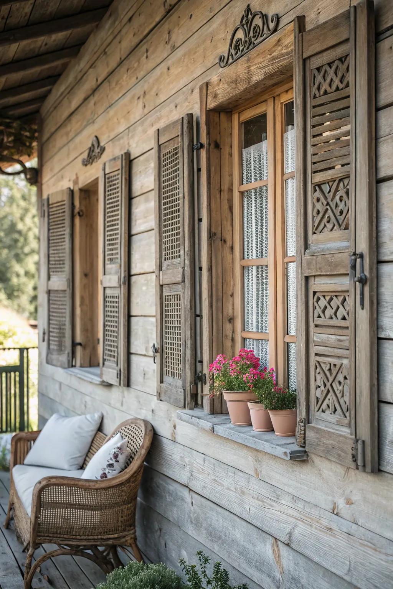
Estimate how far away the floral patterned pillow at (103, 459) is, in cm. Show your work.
Edges: (126, 438), (85, 479)
True span ~ 30.4 cm
Apparent span = sqrt((126 - 85)**2 + (479 - 438)**2) = 58 px
Focal length ~ 600 px
Depth = focal length * true span / apparent span = 600 * 30.4 / 58 = 314.5 cm
